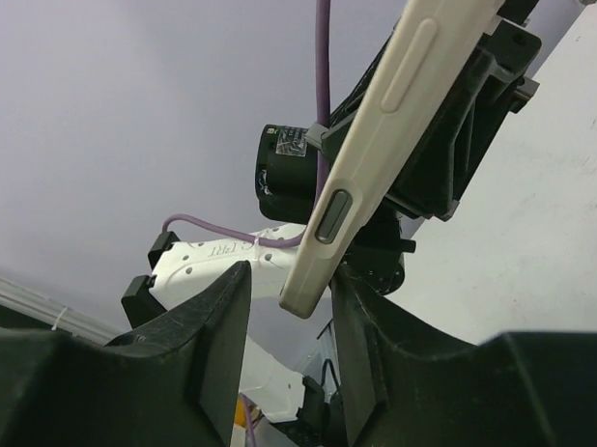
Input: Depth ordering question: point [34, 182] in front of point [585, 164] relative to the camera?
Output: No
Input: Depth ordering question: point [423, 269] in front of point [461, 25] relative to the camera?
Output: No
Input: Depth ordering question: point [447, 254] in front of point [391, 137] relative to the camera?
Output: No
